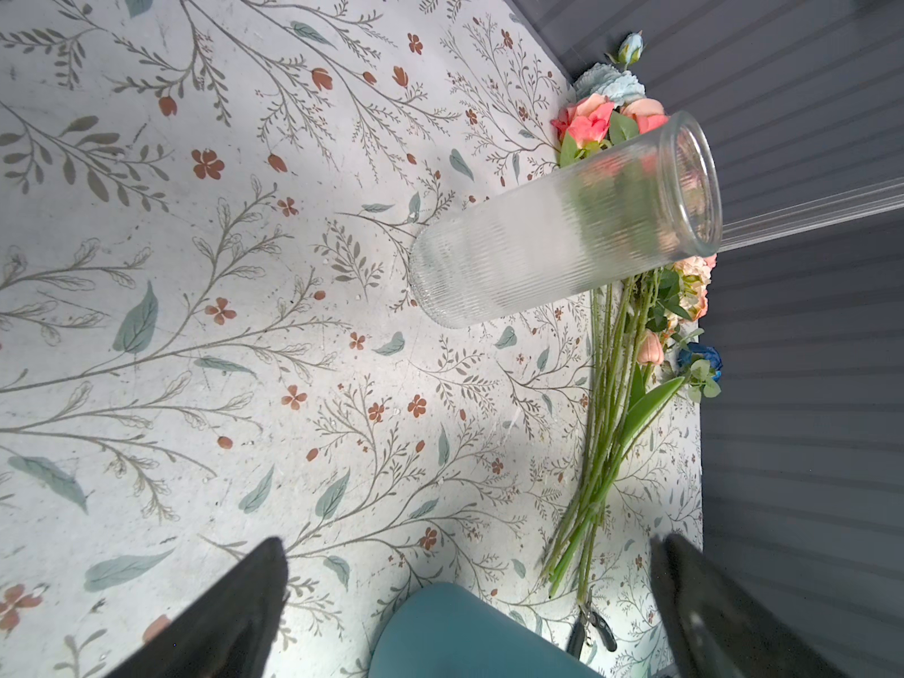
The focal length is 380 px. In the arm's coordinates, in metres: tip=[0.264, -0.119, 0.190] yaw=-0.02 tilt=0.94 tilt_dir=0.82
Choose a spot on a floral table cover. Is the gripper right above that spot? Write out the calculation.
Floral table cover: pixel (201, 382)
Where the gripper would land: (264, 477)
Offset right in the image ~ -0.036 m
Offset up in the image ~ 0.050 m
Image right, in the arm's axes = (cos(yaw), sin(yaw)) = (cos(-0.02), sin(-0.02)) = (1.000, -0.020)
Image up, in the arm's axes = (-sin(yaw), cos(yaw)) = (0.020, 1.000)
Move = offset right * image right + offset up * image up = -0.036 * (1.000, -0.020) + 0.050 * (0.020, 1.000) = (-0.035, 0.051) m
Target = tip + move = (0.264, -0.119) + (-0.035, 0.051) = (0.229, -0.068) m
Length of the move = sqrt((-0.035)**2 + 0.051**2) = 0.062 m
Lined up (within 0.02 m)? 0.062 >= 0.02, so no
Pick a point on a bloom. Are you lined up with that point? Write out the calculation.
Bloom: pixel (208, 165)
Where the gripper would land: (264, 477)
Offset right in the image ~ -0.044 m
Offset up in the image ~ 0.165 m
Image right, in the arm's axes = (cos(yaw), sin(yaw)) = (cos(-0.02), sin(-0.02)) = (1.000, -0.020)
Image up, in the arm's axes = (-sin(yaw), cos(yaw)) = (0.020, 1.000)
Move = offset right * image right + offset up * image up = -0.044 * (1.000, -0.020) + 0.165 * (0.020, 1.000) = (-0.041, 0.166) m
Target = tip + move = (0.264, -0.119) + (-0.041, 0.166) = (0.223, 0.047) m
Length of the move = sqrt((-0.041)**2 + 0.166**2) = 0.171 m
Lined up (within 0.02 m)? 0.171 >= 0.02, so no
